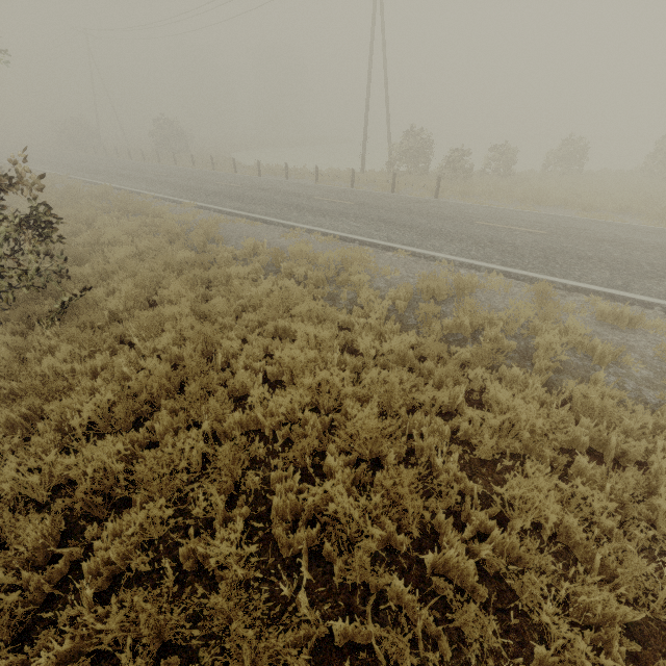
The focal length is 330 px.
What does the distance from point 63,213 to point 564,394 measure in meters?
16.6

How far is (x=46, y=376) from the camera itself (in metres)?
4.86

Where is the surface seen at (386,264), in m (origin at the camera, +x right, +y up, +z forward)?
(1.47, 1.87, 9.16)

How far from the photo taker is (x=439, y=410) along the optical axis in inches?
184

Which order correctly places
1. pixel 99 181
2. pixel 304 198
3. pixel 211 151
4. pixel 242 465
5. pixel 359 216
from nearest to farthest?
pixel 242 465 < pixel 359 216 < pixel 304 198 < pixel 99 181 < pixel 211 151

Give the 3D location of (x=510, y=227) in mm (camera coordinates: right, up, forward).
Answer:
(5973, 3556, 11211)

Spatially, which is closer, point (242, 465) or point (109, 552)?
point (109, 552)

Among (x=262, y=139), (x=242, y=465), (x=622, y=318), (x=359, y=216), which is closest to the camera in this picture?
(x=242, y=465)

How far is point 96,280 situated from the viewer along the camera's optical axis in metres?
8.12

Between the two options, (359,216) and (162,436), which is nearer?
(162,436)

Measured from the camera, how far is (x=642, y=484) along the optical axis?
355 centimetres

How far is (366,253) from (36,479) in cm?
860

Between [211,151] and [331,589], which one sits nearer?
[331,589]

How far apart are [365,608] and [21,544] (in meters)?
3.24

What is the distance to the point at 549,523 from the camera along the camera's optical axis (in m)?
2.93

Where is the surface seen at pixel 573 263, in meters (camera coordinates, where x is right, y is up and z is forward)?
(6.21, 1.78, 8.58)

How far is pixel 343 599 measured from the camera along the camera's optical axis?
2.95 metres

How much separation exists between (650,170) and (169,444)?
29690mm

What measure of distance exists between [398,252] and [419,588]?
26.9 feet

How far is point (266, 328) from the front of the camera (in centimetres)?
610

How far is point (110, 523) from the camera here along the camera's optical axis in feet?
10.4
